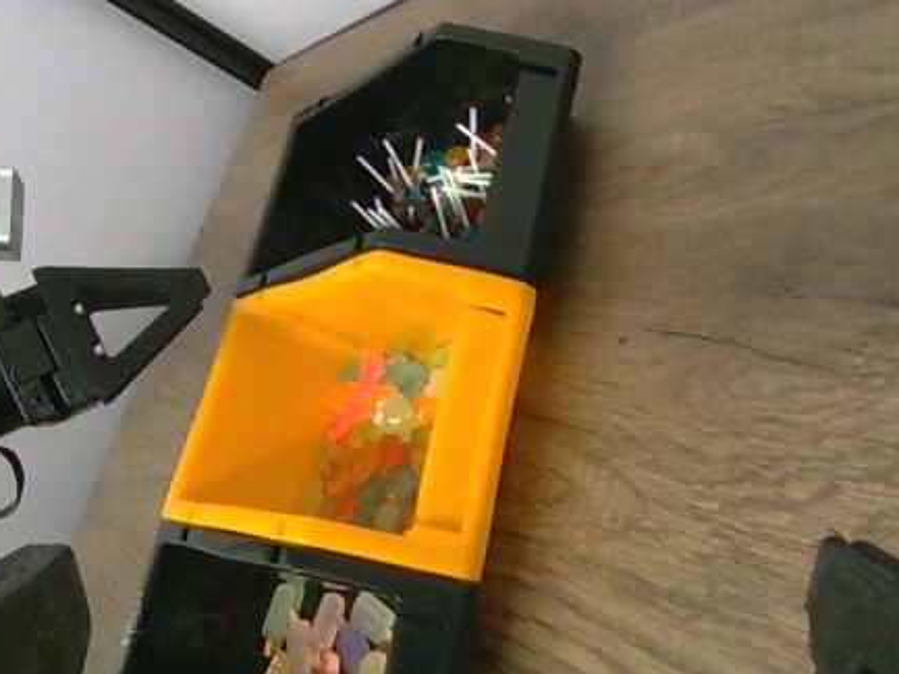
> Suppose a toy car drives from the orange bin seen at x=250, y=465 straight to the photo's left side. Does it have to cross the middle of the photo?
No.
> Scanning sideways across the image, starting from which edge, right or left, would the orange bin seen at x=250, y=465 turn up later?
Right.
